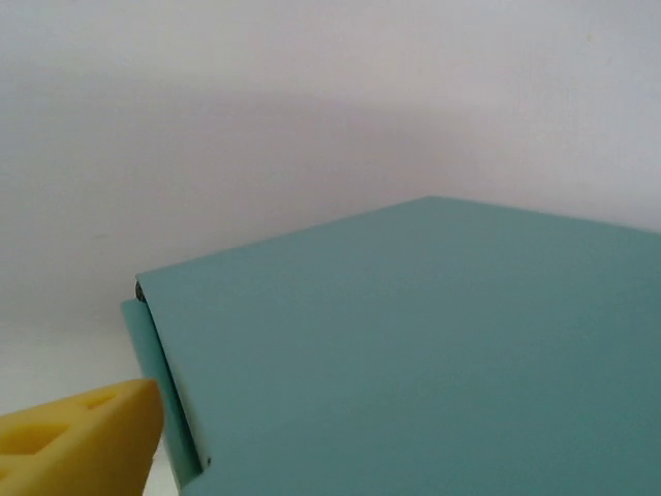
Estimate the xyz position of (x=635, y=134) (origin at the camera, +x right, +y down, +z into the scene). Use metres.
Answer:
(0.260, -0.095, 0.338)

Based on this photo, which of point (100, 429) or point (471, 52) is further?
point (471, 52)

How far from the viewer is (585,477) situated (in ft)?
0.214

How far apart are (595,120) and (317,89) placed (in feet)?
0.792

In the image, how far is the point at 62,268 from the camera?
0.149m

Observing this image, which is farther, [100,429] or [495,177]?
[495,177]

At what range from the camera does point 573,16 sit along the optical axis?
1.052 feet

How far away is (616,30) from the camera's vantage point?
1.134 feet

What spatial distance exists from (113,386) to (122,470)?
0.017 metres

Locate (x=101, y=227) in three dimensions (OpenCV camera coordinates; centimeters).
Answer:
(-8.7, -0.8, 15.6)

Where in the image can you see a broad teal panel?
(433, 351)

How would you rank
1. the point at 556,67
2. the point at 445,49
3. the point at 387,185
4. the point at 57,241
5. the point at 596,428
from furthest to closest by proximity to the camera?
the point at 556,67 > the point at 445,49 > the point at 387,185 > the point at 57,241 > the point at 596,428

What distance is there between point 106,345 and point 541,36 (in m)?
0.344

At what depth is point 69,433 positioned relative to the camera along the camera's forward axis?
2.67 inches

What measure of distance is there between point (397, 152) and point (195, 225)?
117 mm

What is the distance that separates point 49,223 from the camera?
0.149m

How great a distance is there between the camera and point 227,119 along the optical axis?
18.4 centimetres

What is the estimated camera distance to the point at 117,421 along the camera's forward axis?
7.8cm
